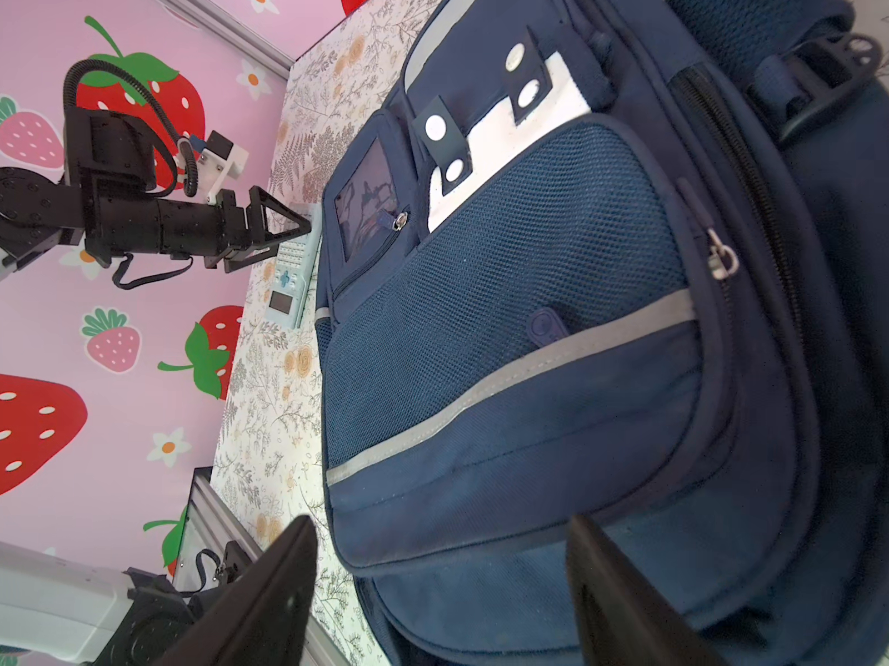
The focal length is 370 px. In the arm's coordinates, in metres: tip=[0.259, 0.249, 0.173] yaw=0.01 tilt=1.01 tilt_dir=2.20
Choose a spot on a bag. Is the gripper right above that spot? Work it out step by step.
Bag: at (630, 273)
Spot straight below the gripper: (517, 515)
Offset right in the image ~ 0.041 m
Offset up in the image ~ 0.072 m
Image right, in the arm's axes = (cos(yaw), sin(yaw)) = (cos(0.01), sin(0.01)) = (1.000, 0.010)
Image up, in the arm's axes = (-sin(yaw), cos(yaw)) = (-0.010, 1.000)
Move = offset right * image right + offset up * image up = 0.041 * (1.000, 0.010) + 0.072 * (-0.010, 1.000) = (0.040, 0.072) m
Goal = tip + move = (0.259, 0.249) + (0.040, 0.072) = (0.299, 0.321) m
Length of the move = sqrt(0.040**2 + 0.072**2) = 0.082 m
Lined up (within 0.02 m)? 0.082 >= 0.02, so no
